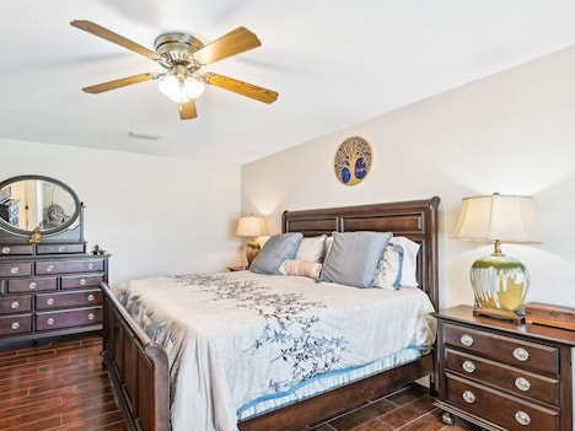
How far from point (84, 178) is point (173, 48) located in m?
3.08

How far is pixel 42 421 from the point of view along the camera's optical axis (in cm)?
209

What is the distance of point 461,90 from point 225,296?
7.80ft

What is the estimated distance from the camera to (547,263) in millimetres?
2336

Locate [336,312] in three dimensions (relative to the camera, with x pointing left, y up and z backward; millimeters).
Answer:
(-285, -594, -2113)

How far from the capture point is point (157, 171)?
188 inches

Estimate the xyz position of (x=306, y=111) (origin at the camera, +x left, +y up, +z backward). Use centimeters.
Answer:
(-16, 95, -322)

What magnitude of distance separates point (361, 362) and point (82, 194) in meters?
3.85

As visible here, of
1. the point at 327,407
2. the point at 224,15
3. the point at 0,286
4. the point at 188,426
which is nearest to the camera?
the point at 188,426

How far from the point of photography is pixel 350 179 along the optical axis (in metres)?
3.70

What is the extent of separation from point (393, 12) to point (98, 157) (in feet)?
12.8

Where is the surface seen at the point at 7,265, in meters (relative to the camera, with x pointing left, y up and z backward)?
(2.96, -0.53, -3.35)

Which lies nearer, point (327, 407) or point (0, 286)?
point (327, 407)

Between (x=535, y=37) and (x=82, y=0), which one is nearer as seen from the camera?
(x=82, y=0)

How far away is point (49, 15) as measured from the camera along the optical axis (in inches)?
64.2

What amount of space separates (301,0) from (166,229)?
3.85m

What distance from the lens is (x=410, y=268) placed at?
2871 mm

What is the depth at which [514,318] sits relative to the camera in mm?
2144

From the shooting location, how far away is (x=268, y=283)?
297 cm

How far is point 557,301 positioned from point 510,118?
1.24 meters

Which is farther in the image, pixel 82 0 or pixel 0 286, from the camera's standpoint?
pixel 0 286

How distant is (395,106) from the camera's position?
3.19 m

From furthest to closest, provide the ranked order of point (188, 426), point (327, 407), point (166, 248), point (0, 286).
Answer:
point (166, 248)
point (0, 286)
point (327, 407)
point (188, 426)
